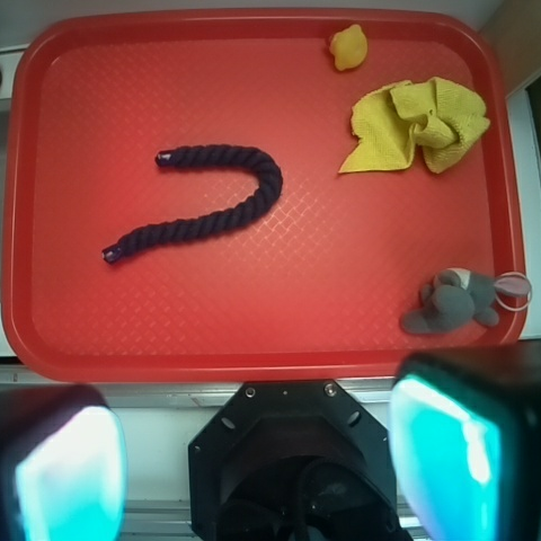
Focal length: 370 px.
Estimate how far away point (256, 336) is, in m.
0.292
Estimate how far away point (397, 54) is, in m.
0.312
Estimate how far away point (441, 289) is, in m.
0.254
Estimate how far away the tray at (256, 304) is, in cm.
29.7
